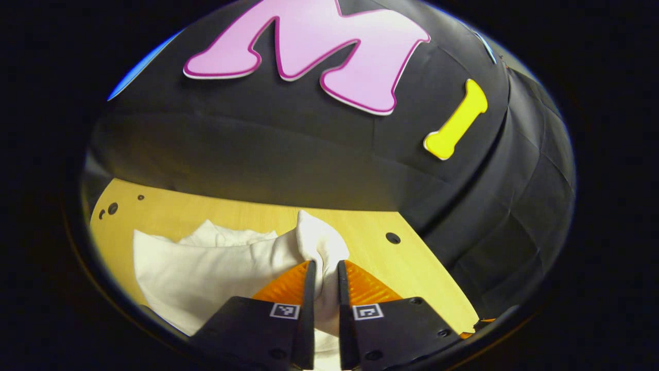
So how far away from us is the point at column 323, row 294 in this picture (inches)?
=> Close to 3.9 inches.
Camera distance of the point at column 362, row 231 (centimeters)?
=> Depth: 45.7 centimeters.
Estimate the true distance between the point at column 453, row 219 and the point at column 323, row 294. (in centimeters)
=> That's roughly 67.8 centimeters.
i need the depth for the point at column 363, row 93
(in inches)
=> It's 8.3 inches away.
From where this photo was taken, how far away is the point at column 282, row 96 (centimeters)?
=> It's roughly 19.4 centimeters from the lens.
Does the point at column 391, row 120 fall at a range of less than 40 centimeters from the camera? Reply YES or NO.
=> YES
